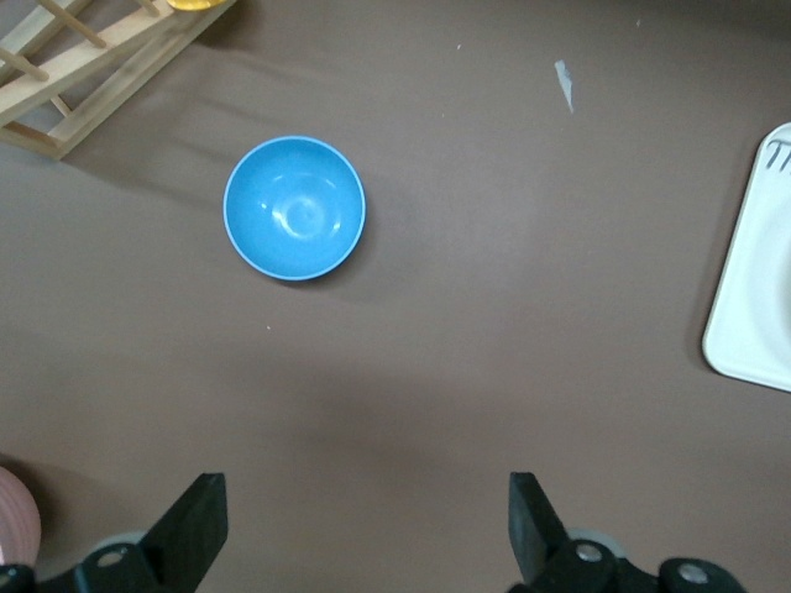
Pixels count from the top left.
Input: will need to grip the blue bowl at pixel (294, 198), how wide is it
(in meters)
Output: 0.135 m.
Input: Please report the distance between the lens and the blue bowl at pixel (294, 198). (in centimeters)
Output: 48.6 cm.
